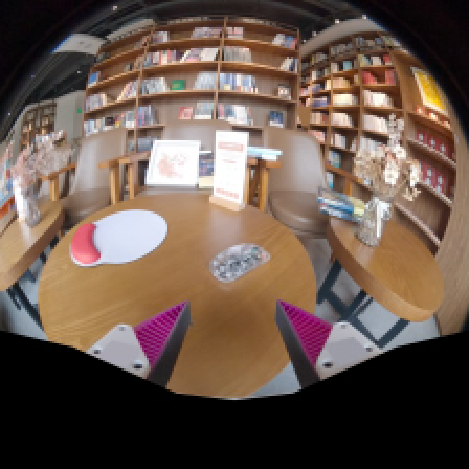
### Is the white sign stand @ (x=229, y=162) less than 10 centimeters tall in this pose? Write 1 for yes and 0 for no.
0

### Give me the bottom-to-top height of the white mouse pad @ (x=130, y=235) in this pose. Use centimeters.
Roughly 2.4 centimeters.

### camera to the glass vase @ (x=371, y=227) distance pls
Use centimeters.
Roughly 40.6 centimeters.

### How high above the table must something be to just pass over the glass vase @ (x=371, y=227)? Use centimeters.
Roughly 14.8 centimeters.

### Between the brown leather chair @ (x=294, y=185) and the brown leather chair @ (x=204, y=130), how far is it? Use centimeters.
Roughly 67.4 centimeters.

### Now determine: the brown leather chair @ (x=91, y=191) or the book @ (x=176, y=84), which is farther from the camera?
The book.

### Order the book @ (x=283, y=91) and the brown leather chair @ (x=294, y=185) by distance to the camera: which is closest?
The brown leather chair.

